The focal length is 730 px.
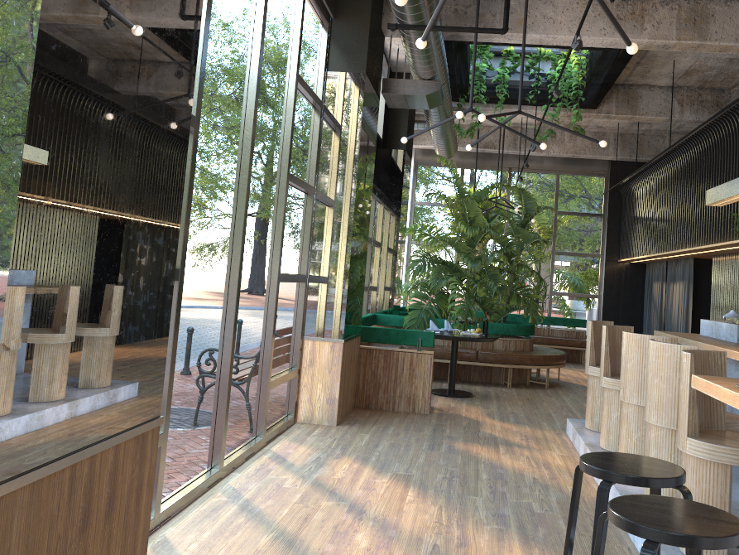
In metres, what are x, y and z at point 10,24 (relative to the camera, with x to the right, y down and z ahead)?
(-0.93, -0.66, 1.93)

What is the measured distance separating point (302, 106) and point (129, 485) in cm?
427

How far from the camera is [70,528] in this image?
7.73 ft

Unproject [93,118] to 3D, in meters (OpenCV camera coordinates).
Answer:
(-0.82, -0.47, 2.22)

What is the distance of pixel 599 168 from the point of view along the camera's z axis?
14386 mm

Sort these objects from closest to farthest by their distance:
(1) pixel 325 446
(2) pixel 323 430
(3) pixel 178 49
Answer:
(3) pixel 178 49, (1) pixel 325 446, (2) pixel 323 430

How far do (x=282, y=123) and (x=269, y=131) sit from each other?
355mm

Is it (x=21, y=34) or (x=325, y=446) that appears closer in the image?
(x=21, y=34)

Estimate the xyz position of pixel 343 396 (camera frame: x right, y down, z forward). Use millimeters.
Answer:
(-234, 1116, 7097)

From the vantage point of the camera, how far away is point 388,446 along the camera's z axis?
20.1 feet

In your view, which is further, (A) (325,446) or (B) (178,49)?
(A) (325,446)

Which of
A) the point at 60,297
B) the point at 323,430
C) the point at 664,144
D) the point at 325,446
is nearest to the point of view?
the point at 60,297

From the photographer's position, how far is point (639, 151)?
44.4ft

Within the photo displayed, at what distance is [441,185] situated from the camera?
14941 mm

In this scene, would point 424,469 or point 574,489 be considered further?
point 424,469

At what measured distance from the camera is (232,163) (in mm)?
4762

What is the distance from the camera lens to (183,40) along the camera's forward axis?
2787mm

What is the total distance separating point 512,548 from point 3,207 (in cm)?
310

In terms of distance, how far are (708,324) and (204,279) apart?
4749 millimetres

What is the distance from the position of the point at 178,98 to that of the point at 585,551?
3088mm

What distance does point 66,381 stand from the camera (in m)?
2.24

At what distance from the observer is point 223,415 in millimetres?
4909

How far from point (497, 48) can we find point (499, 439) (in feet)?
20.9
